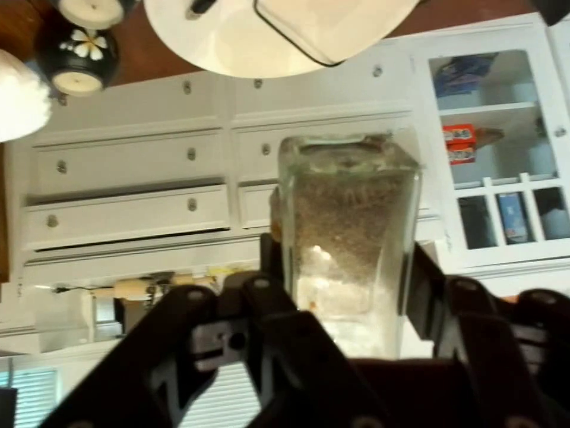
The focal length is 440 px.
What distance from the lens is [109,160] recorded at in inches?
52.62

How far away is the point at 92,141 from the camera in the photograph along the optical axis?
4.431 ft

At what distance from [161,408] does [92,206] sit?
1.345 metres

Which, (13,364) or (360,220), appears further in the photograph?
(13,364)

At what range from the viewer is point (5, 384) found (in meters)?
1.407

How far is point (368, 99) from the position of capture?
60.54 inches

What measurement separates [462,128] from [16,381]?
177.6 centimetres

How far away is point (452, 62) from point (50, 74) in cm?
160.1

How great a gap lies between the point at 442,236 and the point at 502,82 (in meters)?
0.637

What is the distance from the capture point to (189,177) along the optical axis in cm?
134.2

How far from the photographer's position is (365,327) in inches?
5.87

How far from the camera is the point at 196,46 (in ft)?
1.285

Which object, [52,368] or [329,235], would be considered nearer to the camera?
[329,235]

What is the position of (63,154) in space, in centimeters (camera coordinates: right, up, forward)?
(-70.3, 18.7, 133.8)

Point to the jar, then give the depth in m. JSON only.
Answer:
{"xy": [348, 220], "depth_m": 0.138}

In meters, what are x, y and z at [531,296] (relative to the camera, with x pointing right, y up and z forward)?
(0.066, -0.022, 0.122)

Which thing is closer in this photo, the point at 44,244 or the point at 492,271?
the point at 44,244

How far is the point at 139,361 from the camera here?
3.57 inches
